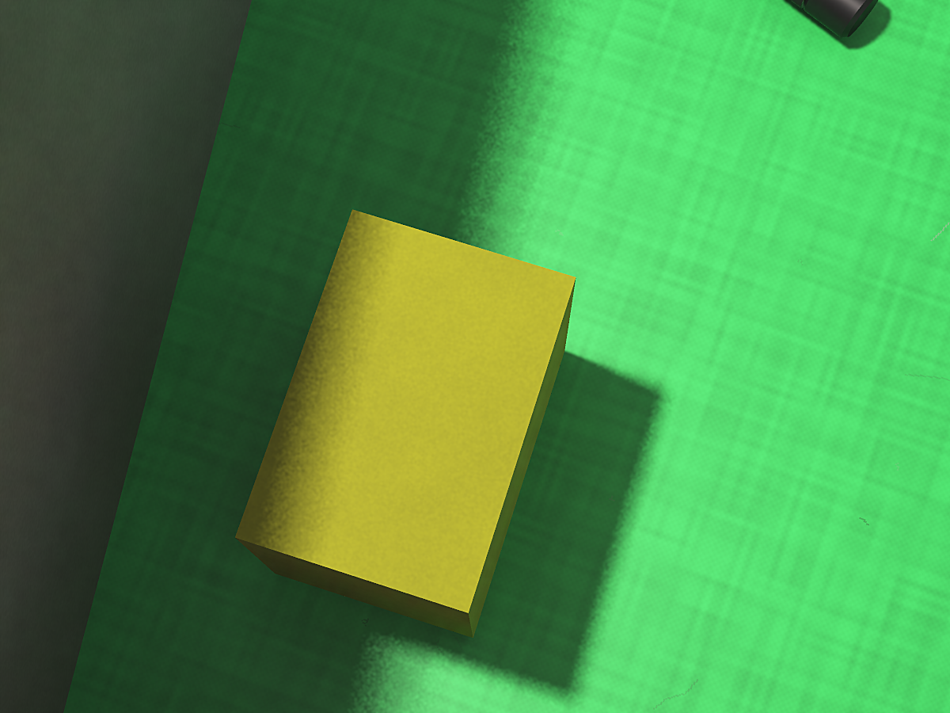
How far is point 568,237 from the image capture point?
0.354 metres

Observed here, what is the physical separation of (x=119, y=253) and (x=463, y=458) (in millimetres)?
75

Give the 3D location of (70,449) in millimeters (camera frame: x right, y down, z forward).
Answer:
(-73, 17, 301)

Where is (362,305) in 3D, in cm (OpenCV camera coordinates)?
(-2.0, -0.9, 29.6)

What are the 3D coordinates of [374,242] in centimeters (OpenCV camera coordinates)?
(-1.8, -2.0, 29.9)

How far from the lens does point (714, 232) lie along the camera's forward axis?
35.3 centimetres

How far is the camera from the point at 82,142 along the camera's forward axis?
0.273m

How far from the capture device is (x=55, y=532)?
0.302 metres

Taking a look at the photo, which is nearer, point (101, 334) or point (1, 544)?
point (1, 544)

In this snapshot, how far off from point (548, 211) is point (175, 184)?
0.258 ft

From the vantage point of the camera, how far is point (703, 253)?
0.352m

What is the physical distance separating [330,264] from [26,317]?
99mm

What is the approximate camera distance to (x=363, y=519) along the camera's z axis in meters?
0.287

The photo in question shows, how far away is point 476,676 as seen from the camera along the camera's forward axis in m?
0.332

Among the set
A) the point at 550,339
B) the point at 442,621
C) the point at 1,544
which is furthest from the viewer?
the point at 442,621

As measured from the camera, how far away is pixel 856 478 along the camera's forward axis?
1.116 feet

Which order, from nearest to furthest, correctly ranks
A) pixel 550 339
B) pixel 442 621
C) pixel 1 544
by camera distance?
1. pixel 1 544
2. pixel 550 339
3. pixel 442 621

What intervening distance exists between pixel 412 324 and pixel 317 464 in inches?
1.18

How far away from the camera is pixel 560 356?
338 millimetres

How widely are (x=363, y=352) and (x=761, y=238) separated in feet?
0.337

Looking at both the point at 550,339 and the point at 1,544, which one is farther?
the point at 550,339

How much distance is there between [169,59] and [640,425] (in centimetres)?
11.9

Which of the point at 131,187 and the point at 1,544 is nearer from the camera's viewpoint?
the point at 1,544
